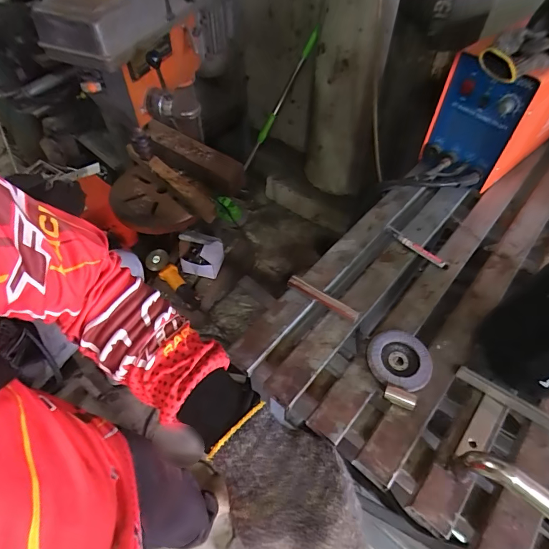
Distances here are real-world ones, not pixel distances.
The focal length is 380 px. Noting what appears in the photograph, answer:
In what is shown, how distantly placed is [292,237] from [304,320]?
1.182 metres

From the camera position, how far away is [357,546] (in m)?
0.295

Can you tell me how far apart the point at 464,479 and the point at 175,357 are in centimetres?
37.3

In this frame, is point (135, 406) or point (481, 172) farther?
point (135, 406)

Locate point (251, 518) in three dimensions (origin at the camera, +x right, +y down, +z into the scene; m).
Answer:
(-0.017, 0.187, 0.288)

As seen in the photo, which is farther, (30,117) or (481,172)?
(30,117)

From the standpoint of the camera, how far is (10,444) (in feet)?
0.825

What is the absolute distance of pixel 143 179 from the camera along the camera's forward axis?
113.8cm

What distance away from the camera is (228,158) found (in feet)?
3.483

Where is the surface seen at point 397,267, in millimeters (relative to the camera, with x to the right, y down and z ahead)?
(210, -12, 641)

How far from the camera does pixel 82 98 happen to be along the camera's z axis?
1.563 m

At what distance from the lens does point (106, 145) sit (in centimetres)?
151.0

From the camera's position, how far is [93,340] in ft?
1.133

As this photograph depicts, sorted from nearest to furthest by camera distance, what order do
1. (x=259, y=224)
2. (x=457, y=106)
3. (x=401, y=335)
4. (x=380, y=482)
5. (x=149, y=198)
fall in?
1. (x=380, y=482)
2. (x=401, y=335)
3. (x=457, y=106)
4. (x=149, y=198)
5. (x=259, y=224)

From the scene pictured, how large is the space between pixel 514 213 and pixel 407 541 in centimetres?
80.0

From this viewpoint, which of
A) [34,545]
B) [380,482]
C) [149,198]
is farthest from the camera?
[149,198]

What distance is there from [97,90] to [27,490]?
30.43 inches

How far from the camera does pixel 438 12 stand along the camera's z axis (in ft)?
2.589

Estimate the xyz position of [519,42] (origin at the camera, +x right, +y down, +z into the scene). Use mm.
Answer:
(388, -367, 594)

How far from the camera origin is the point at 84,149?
5.110 feet

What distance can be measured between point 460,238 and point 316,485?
21.16 inches

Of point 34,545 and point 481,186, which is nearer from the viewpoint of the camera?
point 34,545

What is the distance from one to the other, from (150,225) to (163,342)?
796mm
